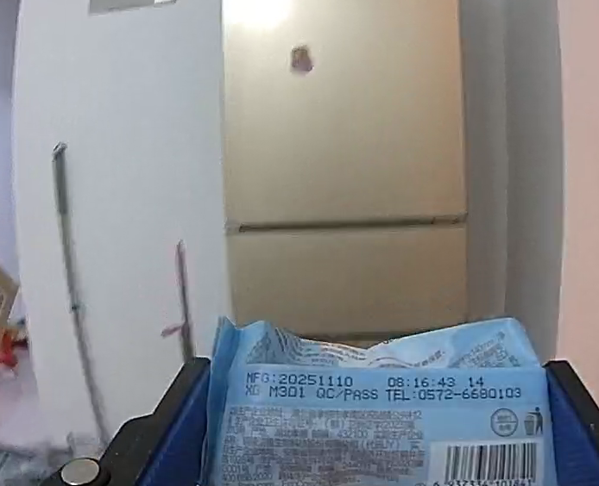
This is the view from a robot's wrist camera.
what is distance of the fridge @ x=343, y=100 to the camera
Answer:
Looks like 107.7 cm.
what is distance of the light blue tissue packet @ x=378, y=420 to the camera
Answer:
Looks like 9.5 cm.
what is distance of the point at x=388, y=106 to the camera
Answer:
Looks like 107.1 cm.
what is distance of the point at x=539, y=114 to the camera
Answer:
Looks like 126.5 cm.
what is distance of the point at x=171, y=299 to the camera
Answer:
Looks like 171.0 cm.
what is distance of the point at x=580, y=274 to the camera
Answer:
Looks like 115.1 cm.
